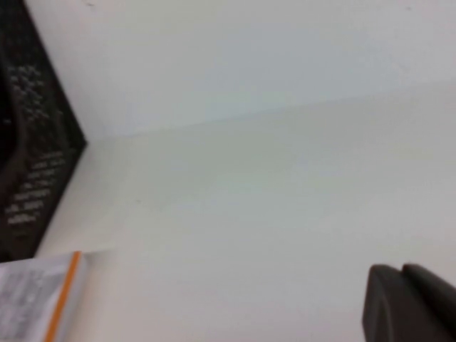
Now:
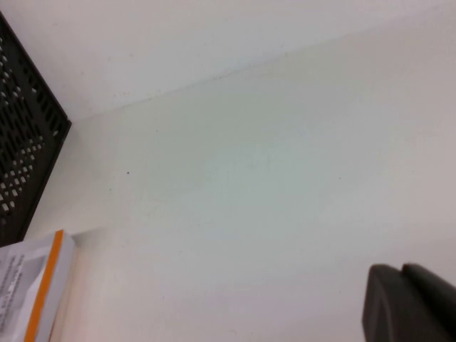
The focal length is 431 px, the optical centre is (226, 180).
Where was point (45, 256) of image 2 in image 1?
[63, 274]
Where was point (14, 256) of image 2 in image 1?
[33, 271]
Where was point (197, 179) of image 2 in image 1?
[201, 217]
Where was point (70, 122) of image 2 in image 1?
[87, 142]
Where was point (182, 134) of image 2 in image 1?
[190, 170]
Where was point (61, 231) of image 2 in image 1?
[78, 252]
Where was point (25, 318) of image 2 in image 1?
[43, 328]
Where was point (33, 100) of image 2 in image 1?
[59, 121]
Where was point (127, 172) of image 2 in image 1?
[138, 200]
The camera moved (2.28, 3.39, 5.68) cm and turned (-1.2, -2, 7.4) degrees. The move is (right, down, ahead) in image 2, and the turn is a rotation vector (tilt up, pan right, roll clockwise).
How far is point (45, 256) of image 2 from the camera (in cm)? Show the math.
In image 1: (63, 274)
Lens distortion: small
Corrected for the turn = (63, 274) rotated by (1.2, 2, -7.4) degrees = (93, 282)
Disparity in x = 93 - 45 = 48 px
Pixels from centre = 93 - 226 = -133 px
Depth = (focal length * move right - pixels from centre * move ahead) / disparity = (431 * 2.28 - (-133) * 5.68) / 48 = (982.68 - (-755.44)) / 48 = 1738.12 / 48 = 36.2 cm
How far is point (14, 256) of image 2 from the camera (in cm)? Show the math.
In image 1: (33, 271)
Lens distortion: small
Corrected for the turn = (33, 271) rotated by (1.2, 2, -7.4) degrees = (64, 283)
Disparity in x = 64 - 14 = 50 px
Pixels from centre = 64 - 226 = -162 px
Depth = (focal length * move right - pixels from centre * move ahead) / disparity = (431 * 2.28 - (-162) * 5.68) / 50 = (982.68 - (-920.16)) / 50 = 1902.84 / 50 = 38.1 cm
